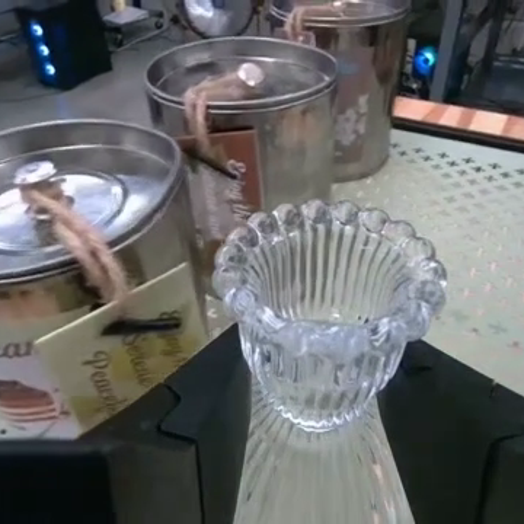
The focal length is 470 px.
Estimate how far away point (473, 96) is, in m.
1.799
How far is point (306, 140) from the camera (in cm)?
16.7
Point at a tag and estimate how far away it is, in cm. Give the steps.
Pixel: (121, 348)
Endpoints: (58, 387), (201, 312)
Size in pixels = √((201 - 58)² + (387 - 312)²) = 161 px
Physical size ≈ 3.4 cm
Distance from the camera = focal length · physical size / size in pixels = 470 · 3.4 / 161 = 9.9 cm
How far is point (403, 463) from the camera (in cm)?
8.7
